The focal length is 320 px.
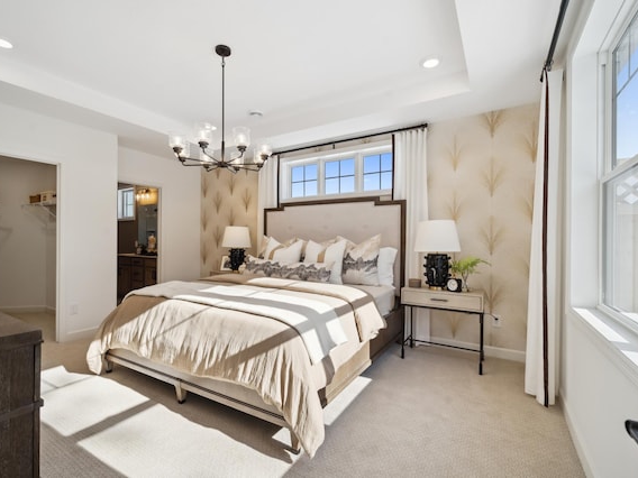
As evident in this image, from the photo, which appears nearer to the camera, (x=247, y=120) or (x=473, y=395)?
(x=473, y=395)

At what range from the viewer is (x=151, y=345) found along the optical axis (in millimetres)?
2241

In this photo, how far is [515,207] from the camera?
320 cm

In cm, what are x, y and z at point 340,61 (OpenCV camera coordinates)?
(18, -153, 276)

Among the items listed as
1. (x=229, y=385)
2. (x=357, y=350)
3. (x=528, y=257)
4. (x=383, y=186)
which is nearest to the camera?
(x=229, y=385)

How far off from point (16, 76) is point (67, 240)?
65.4 inches

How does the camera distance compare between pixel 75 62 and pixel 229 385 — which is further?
pixel 75 62

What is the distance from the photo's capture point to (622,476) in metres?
1.24

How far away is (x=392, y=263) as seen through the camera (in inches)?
138

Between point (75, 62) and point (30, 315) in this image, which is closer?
point (75, 62)

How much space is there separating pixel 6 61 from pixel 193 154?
2238mm

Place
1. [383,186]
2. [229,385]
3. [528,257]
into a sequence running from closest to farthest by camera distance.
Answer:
[229,385], [528,257], [383,186]

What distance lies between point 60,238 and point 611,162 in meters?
4.79

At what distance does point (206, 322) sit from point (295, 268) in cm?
146

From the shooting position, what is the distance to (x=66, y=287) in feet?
11.5

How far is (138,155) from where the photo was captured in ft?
15.0

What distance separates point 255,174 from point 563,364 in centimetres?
422

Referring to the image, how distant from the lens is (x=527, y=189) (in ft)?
10.3

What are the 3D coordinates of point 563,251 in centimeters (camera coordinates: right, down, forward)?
(168, 9, 228)

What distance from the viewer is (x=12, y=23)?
220cm

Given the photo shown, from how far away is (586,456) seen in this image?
5.45ft

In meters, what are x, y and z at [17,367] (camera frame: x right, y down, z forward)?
(-0.79, 0.34, 0.81)

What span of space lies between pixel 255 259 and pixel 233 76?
76.9 inches
